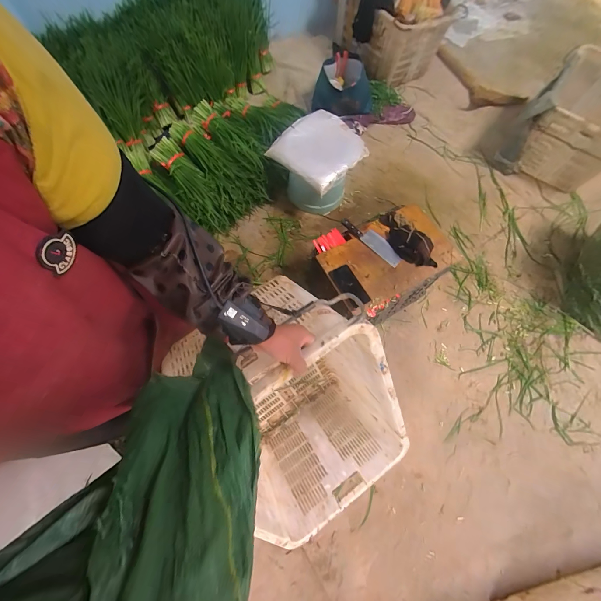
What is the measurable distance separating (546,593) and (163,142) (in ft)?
6.87

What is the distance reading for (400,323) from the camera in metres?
1.23

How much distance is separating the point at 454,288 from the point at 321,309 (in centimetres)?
97.3

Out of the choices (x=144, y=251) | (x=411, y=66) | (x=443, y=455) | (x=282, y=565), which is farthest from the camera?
(x=411, y=66)

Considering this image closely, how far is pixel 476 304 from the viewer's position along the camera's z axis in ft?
4.15

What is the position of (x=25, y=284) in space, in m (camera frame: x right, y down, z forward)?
(-0.201, -0.012, 0.207)

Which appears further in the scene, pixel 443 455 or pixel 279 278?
pixel 443 455

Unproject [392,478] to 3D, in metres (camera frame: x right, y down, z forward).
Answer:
(0.330, 0.641, 1.019)

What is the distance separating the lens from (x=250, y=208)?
1389 millimetres

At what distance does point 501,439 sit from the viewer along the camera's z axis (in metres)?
1.07

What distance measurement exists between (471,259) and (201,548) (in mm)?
1480

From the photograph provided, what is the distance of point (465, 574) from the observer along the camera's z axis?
930 mm

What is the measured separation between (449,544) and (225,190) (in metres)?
1.58

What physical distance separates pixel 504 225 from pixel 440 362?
793 millimetres

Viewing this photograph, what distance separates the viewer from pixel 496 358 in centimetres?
119.2

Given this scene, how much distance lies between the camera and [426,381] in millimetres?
1152

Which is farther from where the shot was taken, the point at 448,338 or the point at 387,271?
the point at 448,338

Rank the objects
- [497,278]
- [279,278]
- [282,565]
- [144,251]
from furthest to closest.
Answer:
[497,278], [282,565], [279,278], [144,251]

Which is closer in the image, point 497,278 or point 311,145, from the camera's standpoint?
point 311,145

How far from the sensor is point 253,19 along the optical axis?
146.3 cm

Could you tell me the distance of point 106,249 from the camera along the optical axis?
337 mm

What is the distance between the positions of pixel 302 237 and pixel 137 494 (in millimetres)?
1203

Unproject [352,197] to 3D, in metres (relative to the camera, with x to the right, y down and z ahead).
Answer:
(0.262, -0.519, 1.430)
